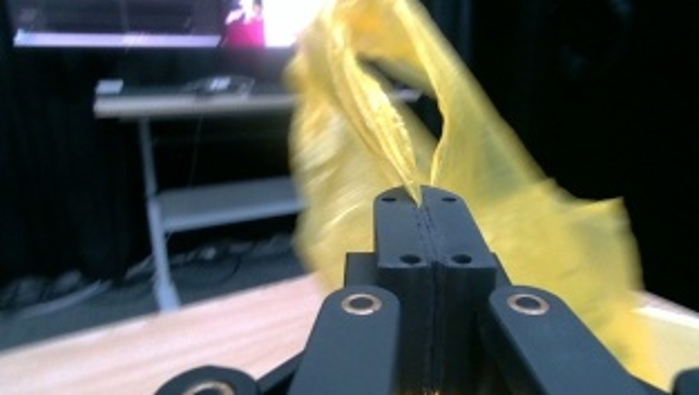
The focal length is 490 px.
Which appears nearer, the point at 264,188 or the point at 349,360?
the point at 349,360

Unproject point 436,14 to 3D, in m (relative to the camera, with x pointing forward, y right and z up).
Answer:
(2.322, 0.422, 0.880)

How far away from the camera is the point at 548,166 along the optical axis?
1498mm

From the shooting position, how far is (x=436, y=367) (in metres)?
0.08

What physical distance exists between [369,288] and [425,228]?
2.4 cm

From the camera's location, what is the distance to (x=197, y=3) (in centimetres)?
164.9

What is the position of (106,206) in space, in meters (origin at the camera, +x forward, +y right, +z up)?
(1.797, -0.885, -0.033)

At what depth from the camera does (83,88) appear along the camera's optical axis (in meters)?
1.72

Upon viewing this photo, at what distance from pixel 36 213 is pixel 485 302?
81.75 inches

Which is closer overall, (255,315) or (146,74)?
(255,315)

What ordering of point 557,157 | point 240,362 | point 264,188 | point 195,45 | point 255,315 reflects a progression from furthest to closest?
point 264,188
point 195,45
point 557,157
point 255,315
point 240,362

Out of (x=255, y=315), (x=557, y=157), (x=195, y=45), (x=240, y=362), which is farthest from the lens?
(x=195, y=45)

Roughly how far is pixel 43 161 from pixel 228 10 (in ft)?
2.77

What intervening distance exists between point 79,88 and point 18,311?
0.80 metres

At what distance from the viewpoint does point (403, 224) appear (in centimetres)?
9.9

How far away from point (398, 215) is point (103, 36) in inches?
67.39

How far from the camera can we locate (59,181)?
1.76 metres

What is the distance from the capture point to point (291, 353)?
1.383 feet

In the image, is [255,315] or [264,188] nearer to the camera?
[255,315]

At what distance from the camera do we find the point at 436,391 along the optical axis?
0.08 m

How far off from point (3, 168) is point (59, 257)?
1.230ft

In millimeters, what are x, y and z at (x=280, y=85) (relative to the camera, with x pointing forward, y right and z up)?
(1733, -242, 395)

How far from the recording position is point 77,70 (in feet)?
5.59
